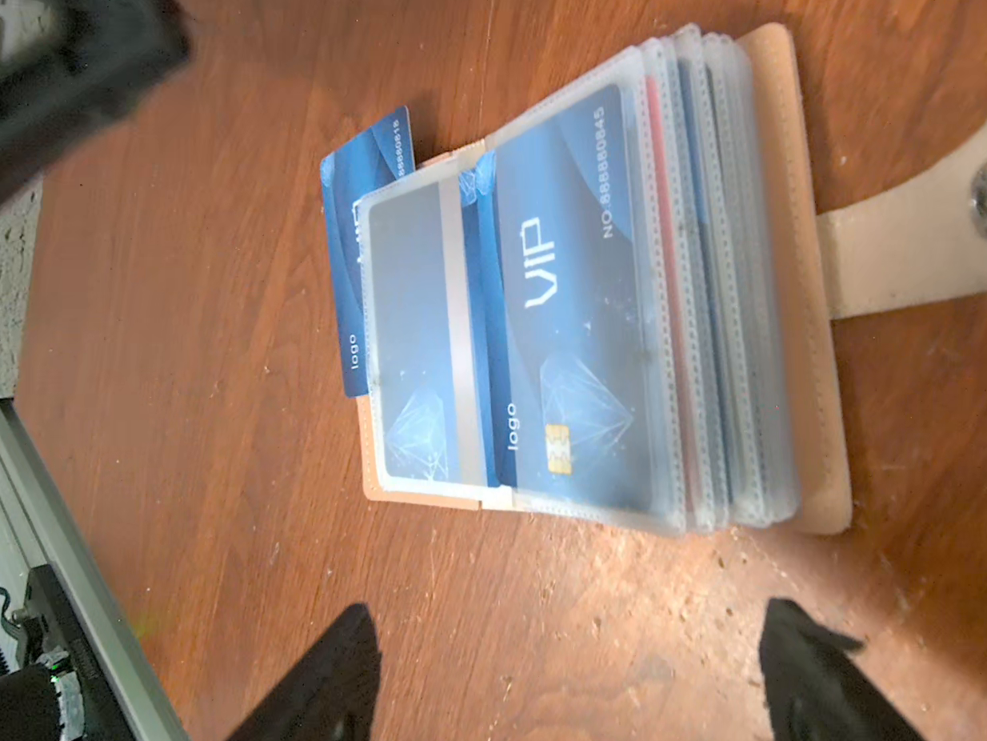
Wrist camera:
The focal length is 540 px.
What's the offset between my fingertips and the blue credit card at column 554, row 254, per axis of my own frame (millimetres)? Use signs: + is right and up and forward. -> (-5, 47, 55)
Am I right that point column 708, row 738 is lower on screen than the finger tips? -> yes
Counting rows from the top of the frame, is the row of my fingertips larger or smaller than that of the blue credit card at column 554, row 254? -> larger
